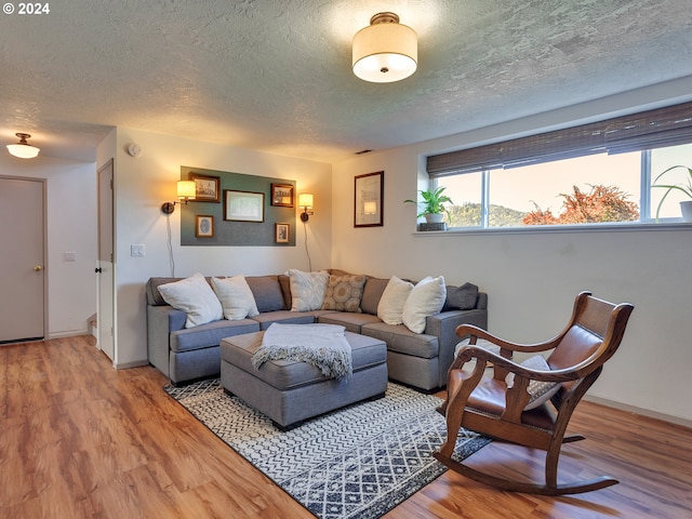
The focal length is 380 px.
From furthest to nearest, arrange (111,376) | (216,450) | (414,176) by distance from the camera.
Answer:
(414,176) → (111,376) → (216,450)

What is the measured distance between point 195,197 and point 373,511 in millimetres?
3301

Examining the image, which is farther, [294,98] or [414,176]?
[414,176]

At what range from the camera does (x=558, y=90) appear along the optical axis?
2734 mm

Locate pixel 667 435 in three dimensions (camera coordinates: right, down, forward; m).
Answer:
(2.03, 1.11, 2.43)

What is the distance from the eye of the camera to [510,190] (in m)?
3.65

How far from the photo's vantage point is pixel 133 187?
3.67 metres

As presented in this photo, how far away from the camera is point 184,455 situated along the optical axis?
7.01 feet

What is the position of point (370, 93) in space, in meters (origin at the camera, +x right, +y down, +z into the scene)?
(0.18, -1.20, 2.78)

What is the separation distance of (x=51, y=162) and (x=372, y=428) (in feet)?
16.4

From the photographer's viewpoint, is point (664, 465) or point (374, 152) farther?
point (374, 152)

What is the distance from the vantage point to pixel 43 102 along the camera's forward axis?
2934 millimetres

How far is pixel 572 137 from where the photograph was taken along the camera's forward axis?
3.15 m

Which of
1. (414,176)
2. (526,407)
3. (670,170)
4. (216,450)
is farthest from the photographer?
(414,176)

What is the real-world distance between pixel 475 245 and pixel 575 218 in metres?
0.86

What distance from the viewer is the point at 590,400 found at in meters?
2.98

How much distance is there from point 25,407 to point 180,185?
2144mm

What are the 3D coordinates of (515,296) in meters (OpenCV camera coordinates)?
(1.50, 0.33, 3.42)

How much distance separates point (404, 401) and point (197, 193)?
2919 mm

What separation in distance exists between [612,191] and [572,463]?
6.82 feet

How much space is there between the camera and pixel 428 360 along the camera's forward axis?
9.96 feet

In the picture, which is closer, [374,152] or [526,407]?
[526,407]

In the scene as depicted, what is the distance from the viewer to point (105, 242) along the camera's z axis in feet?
13.1
